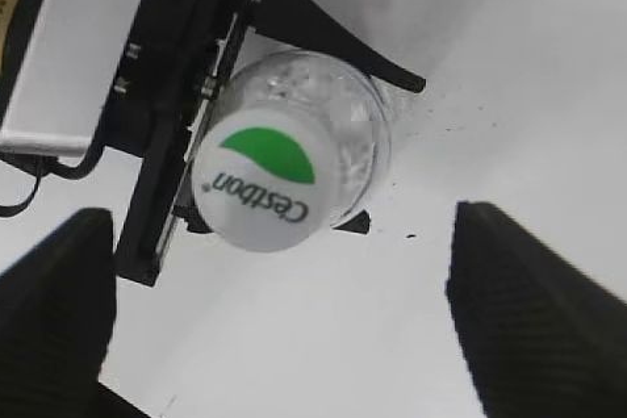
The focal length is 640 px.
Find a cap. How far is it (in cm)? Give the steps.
Location: (256, 183)
Edges: (192, 180), (337, 180)
Size in the image = 337 - 192 = 145 px
Physical size ≈ 3.1 cm
Distance from the camera = focal length · physical size / size in the image = 640 · 3.1 / 145 = 13.7 cm
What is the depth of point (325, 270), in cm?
32.6
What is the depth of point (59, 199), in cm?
34.0
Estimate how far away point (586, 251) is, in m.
0.30
